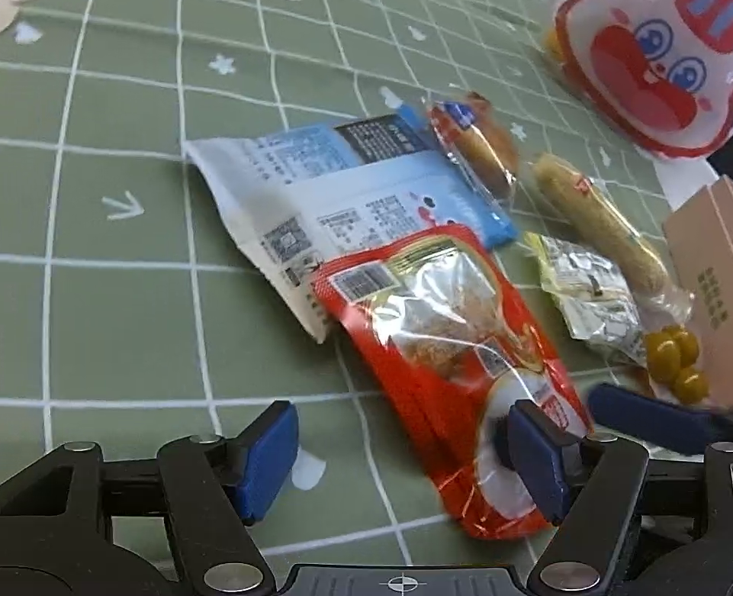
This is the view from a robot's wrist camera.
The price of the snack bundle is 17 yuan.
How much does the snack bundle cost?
The snack bundle costs 17 yuan.
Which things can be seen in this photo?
Snack packets, wrapped food, small yellowish round items, a box, a cartoon-faced bag, a tablecloth, gripper
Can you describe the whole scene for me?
Several packaged snacks lie on a green cloth with a white grid and small white shapes. A shiny red packet rests near a blue and white one, with smaller wrapped items, a pinkish box and a cartoon-faced bag toward the right. Dark gripper fingers with blue pads reach in from the bottom edge.
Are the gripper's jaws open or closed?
The gripper is open.
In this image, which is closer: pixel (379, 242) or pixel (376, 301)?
Pixel (376, 301)
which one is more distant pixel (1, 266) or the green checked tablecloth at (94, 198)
The green checked tablecloth at (94, 198)
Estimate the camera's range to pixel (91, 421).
143 millimetres
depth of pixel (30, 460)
128 millimetres
